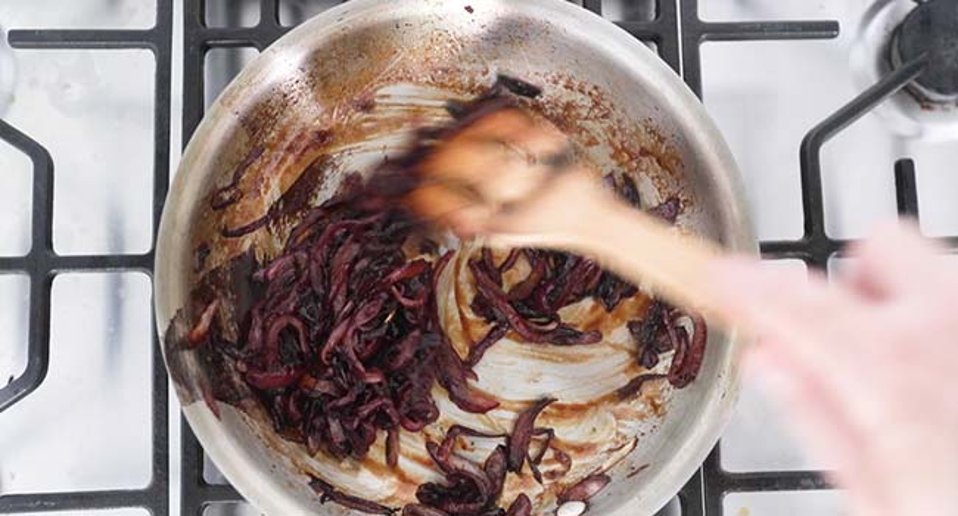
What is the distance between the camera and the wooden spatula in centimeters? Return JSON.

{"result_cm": 70.4}

